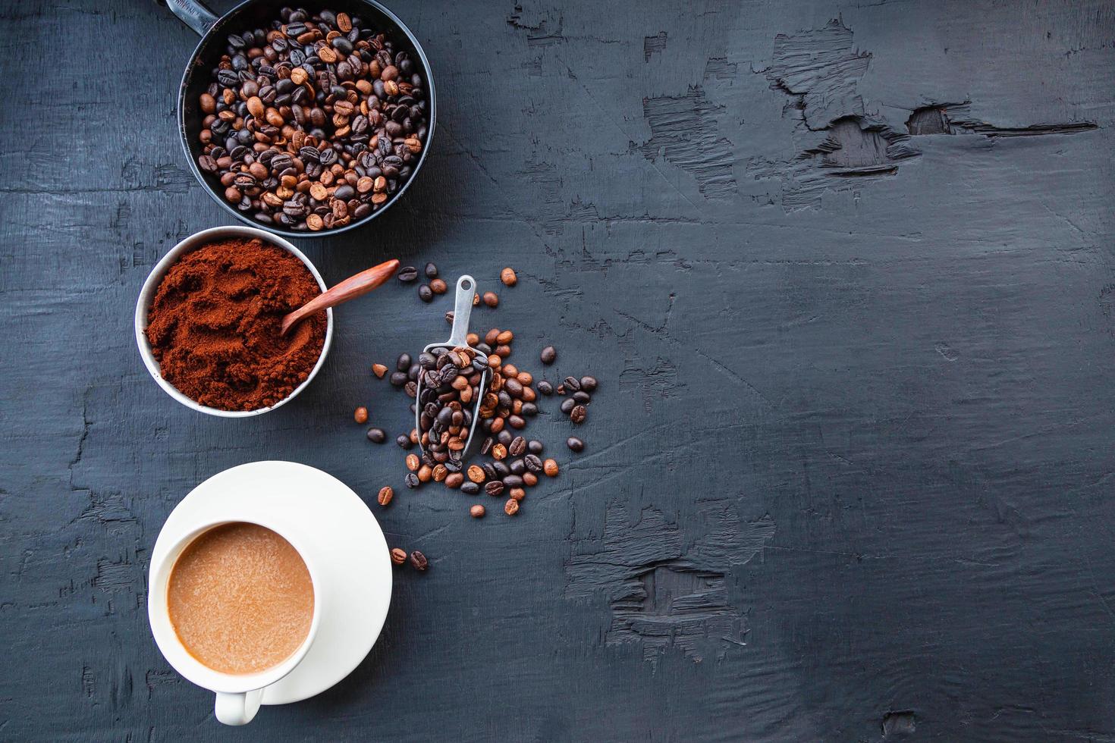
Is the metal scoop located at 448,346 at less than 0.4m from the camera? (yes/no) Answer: No
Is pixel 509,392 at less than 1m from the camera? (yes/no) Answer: Yes
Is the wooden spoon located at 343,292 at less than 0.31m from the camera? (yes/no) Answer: No
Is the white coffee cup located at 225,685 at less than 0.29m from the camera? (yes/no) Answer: No
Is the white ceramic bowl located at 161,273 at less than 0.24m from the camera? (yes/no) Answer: No
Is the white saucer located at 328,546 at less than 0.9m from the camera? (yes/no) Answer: Yes
